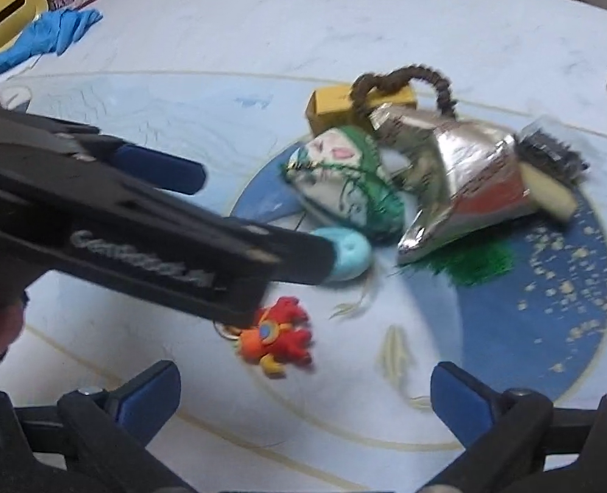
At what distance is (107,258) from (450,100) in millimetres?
264

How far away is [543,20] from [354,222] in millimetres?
379

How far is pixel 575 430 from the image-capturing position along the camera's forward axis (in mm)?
76

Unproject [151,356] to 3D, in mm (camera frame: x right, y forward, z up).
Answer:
(-86, 242, -62)

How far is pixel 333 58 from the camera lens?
404 mm

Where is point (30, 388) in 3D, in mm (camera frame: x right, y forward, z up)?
(-174, 241, -88)

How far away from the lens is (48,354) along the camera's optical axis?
253 millimetres

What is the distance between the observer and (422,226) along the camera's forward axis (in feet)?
0.802

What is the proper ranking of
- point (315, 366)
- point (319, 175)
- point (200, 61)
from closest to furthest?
1. point (315, 366)
2. point (319, 175)
3. point (200, 61)

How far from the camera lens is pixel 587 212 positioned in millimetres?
254

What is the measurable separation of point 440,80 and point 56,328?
31.2cm

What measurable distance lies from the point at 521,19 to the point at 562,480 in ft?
1.666

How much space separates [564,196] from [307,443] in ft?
0.658

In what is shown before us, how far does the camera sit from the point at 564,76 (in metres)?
0.345

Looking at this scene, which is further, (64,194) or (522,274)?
(522,274)

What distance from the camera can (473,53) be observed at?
381 millimetres

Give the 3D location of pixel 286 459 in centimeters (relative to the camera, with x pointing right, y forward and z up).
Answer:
(-0.8, 19.8, -10.0)

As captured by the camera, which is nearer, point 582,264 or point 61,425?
point 61,425

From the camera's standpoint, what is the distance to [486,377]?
0.672ft

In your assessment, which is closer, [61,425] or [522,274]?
[61,425]

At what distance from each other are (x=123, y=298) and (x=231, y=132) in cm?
16.1

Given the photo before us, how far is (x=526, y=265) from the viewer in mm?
239

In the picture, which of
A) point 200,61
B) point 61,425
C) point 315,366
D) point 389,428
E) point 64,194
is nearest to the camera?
point 61,425
